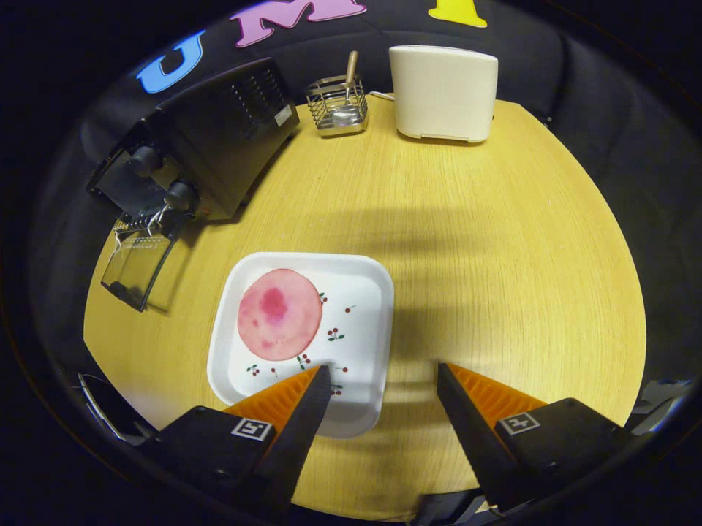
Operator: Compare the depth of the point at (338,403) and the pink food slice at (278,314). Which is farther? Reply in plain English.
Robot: Between the point at (338,403) and the pink food slice at (278,314), the one lying at greater depth is the pink food slice at (278,314).
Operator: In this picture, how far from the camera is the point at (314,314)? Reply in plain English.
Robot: The distance from the camera to the point at (314,314) is 0.191 m.
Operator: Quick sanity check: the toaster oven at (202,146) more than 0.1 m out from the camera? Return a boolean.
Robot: true
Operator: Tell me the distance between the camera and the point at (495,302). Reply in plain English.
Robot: The point at (495,302) lies at roughly 0.163 m from the camera.
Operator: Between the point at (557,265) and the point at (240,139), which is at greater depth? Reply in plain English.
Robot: Out of the point at (557,265) and the point at (240,139), the one further from the camera is the point at (240,139).
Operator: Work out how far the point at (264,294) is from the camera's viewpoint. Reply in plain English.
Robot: From where the picture was taken, the point at (264,294) is about 0.209 m away.
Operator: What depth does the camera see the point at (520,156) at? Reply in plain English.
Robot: The distance from the camera to the point at (520,156) is 0.235 m.
